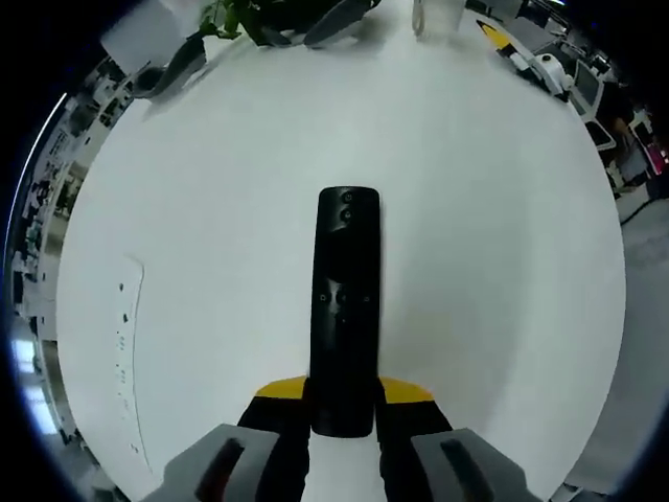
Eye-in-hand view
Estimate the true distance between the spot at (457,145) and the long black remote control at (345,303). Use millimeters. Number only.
158
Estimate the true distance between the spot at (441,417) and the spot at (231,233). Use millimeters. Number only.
167
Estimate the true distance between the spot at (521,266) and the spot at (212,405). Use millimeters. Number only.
262
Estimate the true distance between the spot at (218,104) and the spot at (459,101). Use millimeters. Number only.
276
